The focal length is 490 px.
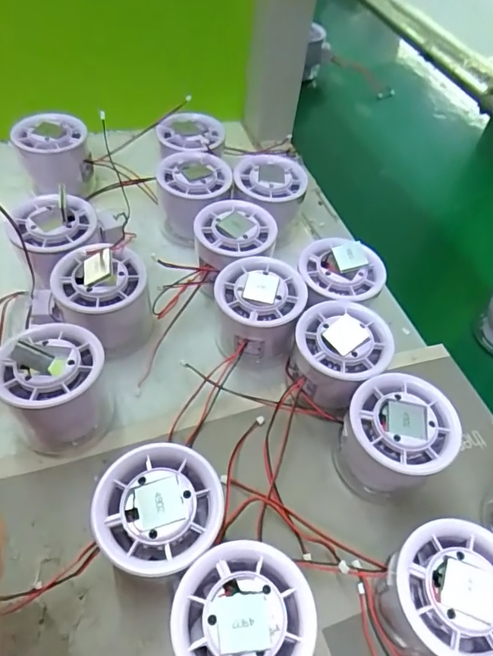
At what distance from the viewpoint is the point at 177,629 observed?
0.623ft

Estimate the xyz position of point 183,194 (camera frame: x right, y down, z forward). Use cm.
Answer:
(-4.7, -10.0, 36.5)

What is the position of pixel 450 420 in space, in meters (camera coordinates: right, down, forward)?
(0.108, 0.049, 0.255)

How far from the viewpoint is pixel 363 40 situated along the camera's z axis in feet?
3.737

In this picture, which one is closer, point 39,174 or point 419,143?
point 39,174

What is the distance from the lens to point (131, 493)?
22.3 cm

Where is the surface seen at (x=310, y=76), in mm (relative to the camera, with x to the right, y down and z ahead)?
(82, -321, 624)

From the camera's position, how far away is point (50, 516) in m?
0.264

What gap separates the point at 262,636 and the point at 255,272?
20.2 centimetres

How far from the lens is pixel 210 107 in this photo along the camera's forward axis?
45.2 centimetres

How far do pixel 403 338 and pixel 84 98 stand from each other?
1.038 ft

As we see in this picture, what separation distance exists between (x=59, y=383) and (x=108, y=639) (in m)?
0.126

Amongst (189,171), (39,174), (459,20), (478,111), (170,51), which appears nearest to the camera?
(170,51)

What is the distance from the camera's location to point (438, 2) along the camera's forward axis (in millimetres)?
906

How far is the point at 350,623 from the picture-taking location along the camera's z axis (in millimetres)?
242

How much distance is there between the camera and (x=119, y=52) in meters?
0.285

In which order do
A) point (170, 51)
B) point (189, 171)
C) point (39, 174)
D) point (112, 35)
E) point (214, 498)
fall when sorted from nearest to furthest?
point (214, 498) → point (112, 35) → point (170, 51) → point (189, 171) → point (39, 174)

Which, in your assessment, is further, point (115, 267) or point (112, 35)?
point (115, 267)

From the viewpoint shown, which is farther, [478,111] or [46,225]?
[478,111]

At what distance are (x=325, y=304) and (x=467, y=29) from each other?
986 mm

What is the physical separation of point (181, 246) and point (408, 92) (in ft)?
1.352

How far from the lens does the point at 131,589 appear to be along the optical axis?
0.243 meters

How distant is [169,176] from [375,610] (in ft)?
1.039
